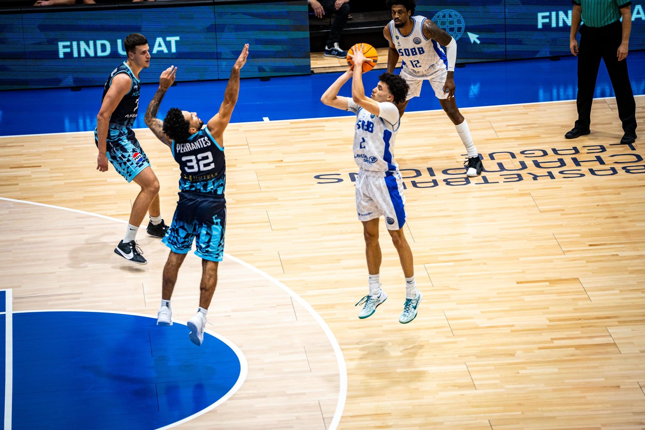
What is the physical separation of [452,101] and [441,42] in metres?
0.86

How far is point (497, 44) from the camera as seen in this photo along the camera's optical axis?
24812mm

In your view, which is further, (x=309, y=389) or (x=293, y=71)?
(x=293, y=71)

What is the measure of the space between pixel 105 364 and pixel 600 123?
9994mm

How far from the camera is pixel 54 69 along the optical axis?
923 inches

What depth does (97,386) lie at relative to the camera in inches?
418

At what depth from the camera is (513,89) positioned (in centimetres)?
2239

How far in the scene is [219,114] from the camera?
1044 cm

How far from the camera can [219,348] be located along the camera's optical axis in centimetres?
1142

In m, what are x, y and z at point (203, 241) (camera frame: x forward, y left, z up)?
(10.90, 0.85, -0.19)

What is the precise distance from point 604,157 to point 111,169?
18.8 ft

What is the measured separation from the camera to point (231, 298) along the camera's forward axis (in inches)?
501

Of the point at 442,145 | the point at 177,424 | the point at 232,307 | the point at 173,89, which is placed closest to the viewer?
the point at 177,424

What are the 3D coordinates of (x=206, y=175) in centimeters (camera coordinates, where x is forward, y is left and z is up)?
(1070, 81, 28)

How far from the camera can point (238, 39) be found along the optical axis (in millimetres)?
23719

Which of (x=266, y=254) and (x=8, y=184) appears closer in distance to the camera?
(x=266, y=254)

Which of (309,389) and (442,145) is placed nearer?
(309,389)

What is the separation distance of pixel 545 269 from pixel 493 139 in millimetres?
5828

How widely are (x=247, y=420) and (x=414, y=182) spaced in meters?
7.16

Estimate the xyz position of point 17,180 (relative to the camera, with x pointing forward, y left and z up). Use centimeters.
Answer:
(1744, 348, 40)

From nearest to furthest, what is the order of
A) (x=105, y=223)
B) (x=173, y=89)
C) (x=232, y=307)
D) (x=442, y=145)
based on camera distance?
(x=232, y=307), (x=105, y=223), (x=442, y=145), (x=173, y=89)

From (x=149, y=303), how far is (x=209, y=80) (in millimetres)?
11787

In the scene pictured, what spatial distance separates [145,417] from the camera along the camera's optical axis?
32.7 ft
